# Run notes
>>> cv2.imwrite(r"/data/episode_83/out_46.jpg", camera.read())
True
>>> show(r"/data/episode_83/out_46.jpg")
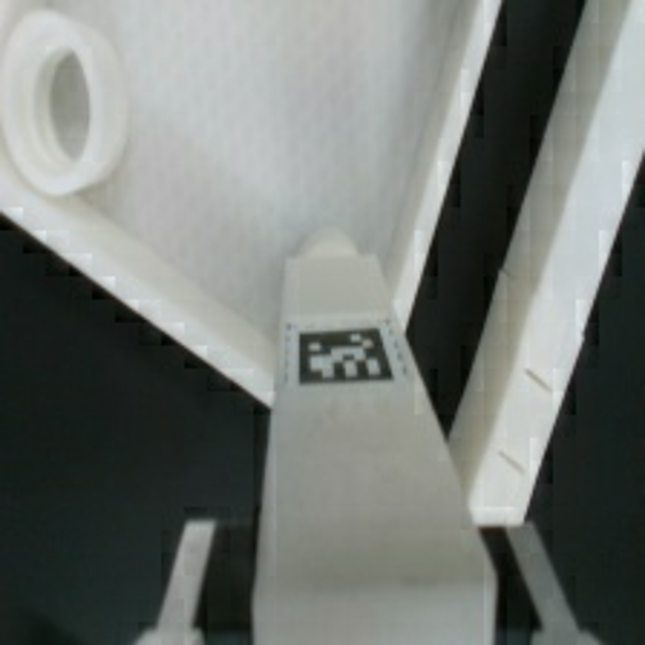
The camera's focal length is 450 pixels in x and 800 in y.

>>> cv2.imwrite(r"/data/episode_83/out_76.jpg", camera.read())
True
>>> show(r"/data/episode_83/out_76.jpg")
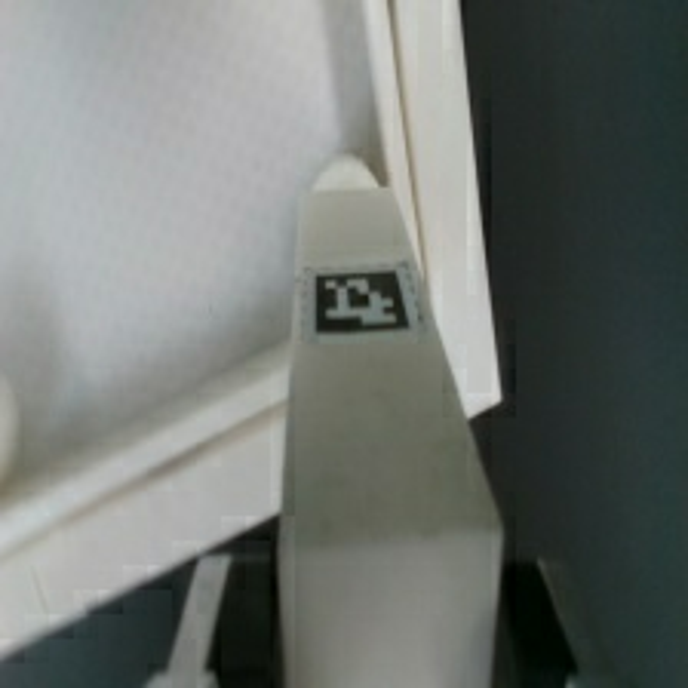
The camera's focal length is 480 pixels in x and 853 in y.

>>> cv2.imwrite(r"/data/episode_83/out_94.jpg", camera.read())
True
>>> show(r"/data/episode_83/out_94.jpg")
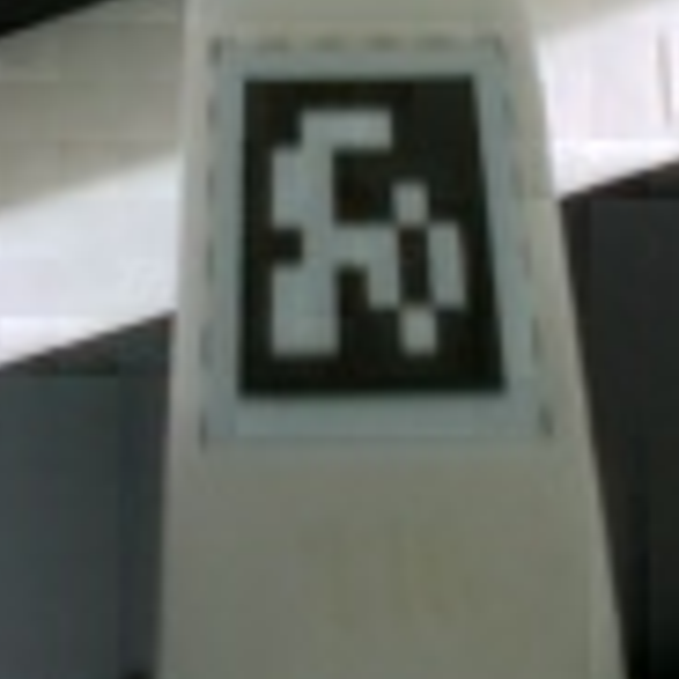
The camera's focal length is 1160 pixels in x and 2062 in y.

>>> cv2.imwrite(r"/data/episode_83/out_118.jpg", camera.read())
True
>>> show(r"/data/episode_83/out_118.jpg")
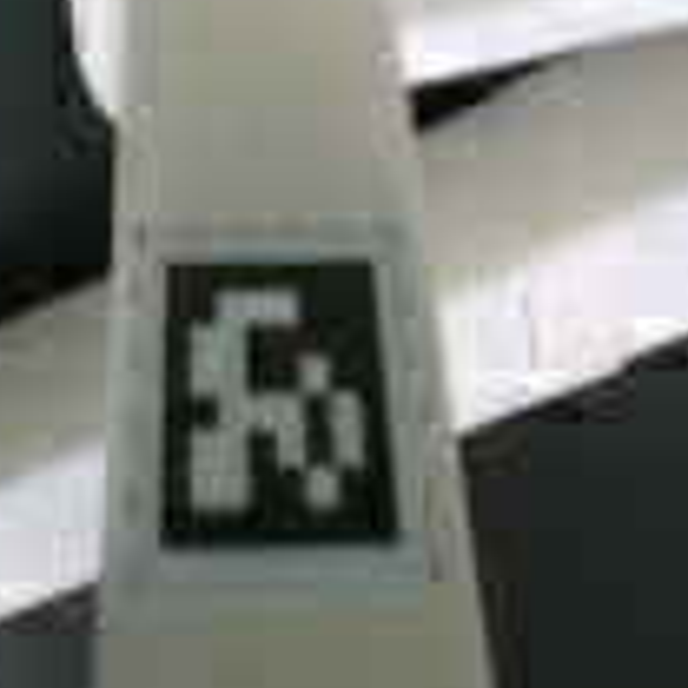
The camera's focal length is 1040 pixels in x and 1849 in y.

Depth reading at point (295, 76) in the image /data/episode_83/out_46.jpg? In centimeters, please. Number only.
17
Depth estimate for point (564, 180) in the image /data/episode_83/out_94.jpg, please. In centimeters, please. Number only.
20
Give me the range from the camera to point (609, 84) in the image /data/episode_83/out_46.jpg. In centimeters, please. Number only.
15
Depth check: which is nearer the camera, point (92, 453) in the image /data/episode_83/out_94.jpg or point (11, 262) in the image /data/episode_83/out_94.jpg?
point (11, 262) in the image /data/episode_83/out_94.jpg
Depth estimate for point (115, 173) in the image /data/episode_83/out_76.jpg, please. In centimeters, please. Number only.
19
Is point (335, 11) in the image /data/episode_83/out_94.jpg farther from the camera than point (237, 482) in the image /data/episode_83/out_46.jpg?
No
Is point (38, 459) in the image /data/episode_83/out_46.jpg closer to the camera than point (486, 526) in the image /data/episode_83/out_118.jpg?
Yes
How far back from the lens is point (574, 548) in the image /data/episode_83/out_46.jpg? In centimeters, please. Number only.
21
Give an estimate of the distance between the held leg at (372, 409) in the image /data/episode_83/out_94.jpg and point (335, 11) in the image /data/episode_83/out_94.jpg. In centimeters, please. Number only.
2
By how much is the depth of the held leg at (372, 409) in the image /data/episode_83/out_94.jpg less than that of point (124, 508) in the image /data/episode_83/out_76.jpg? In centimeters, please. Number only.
11
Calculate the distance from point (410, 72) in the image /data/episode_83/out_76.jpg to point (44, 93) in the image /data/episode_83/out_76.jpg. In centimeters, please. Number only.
14
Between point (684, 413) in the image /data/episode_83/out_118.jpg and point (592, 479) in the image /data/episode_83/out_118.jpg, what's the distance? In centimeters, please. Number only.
2
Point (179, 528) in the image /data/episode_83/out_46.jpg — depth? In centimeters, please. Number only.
20
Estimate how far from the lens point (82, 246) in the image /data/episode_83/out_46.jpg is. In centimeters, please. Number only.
16
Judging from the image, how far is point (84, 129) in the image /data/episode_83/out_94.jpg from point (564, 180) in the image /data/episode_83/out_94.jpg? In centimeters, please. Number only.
8
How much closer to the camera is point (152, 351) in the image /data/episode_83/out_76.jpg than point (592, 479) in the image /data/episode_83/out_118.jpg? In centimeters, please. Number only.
6
